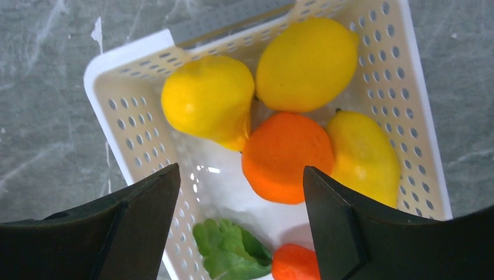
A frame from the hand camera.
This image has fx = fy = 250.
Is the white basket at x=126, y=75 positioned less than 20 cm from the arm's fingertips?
yes
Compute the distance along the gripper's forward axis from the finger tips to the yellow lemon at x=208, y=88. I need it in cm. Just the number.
6.0
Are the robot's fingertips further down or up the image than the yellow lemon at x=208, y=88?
down
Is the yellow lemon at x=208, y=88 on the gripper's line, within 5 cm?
yes
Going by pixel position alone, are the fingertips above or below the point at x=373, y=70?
below
